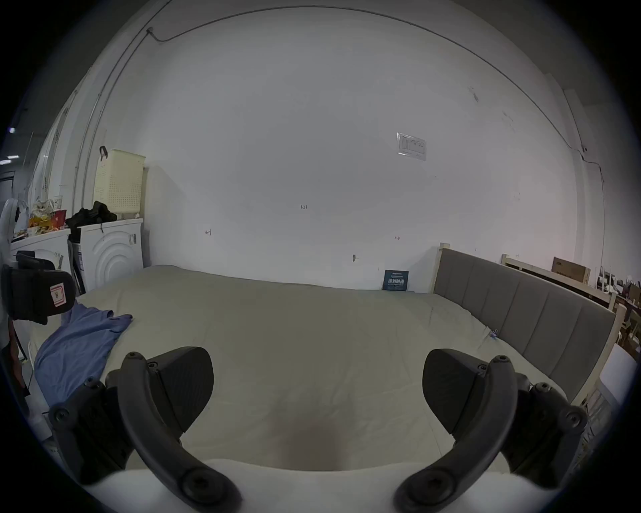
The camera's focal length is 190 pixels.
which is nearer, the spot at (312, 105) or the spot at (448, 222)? The spot at (312, 105).
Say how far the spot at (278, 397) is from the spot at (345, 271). Roughly 906mm.
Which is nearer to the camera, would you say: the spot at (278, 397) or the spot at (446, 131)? The spot at (278, 397).
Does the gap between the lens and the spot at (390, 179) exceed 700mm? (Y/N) Y.
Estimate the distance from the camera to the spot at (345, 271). Roughly 1186mm.
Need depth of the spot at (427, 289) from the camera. Roughly 1215mm.
